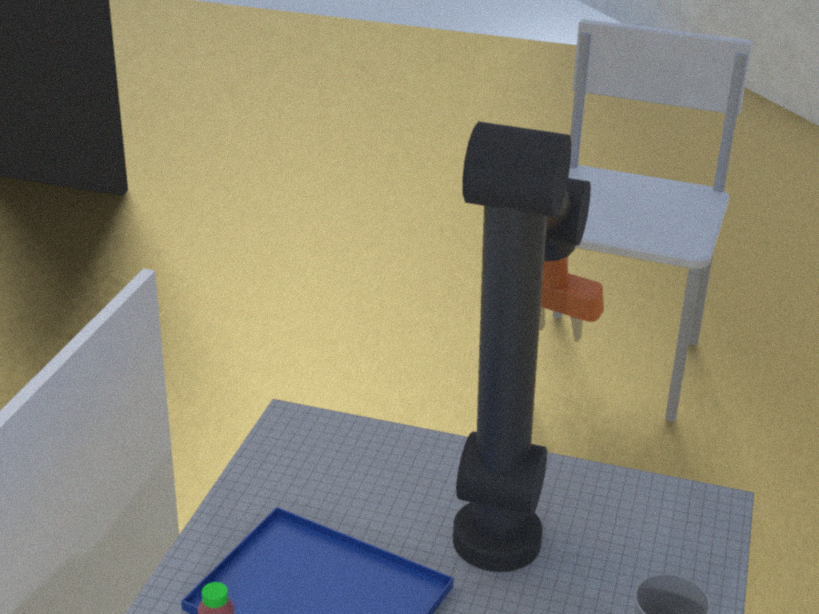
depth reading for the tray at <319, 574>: 5.3 ft
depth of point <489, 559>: 5.3 ft
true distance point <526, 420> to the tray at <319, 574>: 1.1 ft
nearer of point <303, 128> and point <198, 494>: point <198, 494>
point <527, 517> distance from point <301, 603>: 1.1 ft
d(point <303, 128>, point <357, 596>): 10.5 ft
